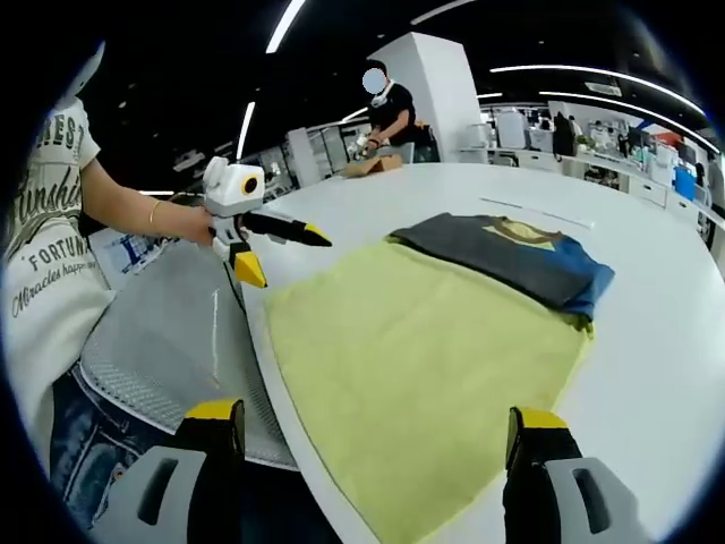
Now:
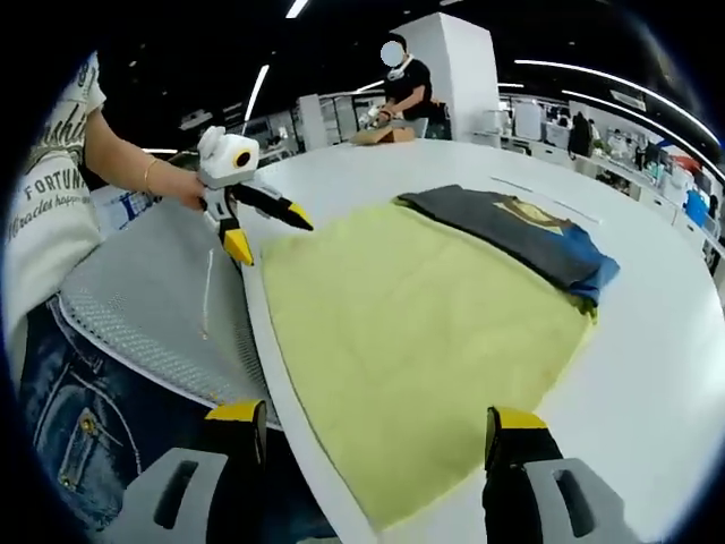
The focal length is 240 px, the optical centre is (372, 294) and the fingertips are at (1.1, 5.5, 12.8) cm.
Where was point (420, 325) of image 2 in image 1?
[418, 364]
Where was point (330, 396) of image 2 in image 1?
[339, 437]
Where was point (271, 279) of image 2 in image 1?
[276, 329]
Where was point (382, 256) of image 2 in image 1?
[377, 299]
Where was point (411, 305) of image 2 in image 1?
[408, 345]
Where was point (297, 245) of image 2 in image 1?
[296, 296]
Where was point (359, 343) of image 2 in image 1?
[362, 387]
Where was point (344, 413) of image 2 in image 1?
[354, 452]
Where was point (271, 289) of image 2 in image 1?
[277, 340]
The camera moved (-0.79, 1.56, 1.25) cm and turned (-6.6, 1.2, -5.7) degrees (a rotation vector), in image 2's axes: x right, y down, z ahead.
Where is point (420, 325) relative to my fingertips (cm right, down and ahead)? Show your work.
Match in image 1: (418, 364)
Lens distortion: too large to triangulate
Depth by eye ≈ 18.7 cm
Right of the camera = (x - centre x) · depth / focal length = (420 - 372) · 18.7 / 240 = 3.7 cm
Down from the camera = (y - centre y) · depth / focal length = (325 - 294) · 18.7 / 240 = 2.4 cm
From the fingertips = (right, down, depth) - fingertips = (3.7, 2.4, 18.7) - (1.1, 5.5, 12.8) = (2.6, -3.1, 5.9) cm
Would the fingertips close on that exact spot? no
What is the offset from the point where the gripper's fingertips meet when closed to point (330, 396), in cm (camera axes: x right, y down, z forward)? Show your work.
Match in image 1: (339, 437)
Lens distortion: too large to triangulate
Depth by eye ≈ 15.2 cm
Right of the camera ≈ -2.9 cm
Down from the camera ≈ 6.9 cm
From the fingertips = (right, down, depth) - fingertips = (-2.9, 6.9, 15.2) - (1.1, 5.5, 12.8) = (-4.0, 1.4, 2.4) cm
Would the fingertips close on that exact spot? no
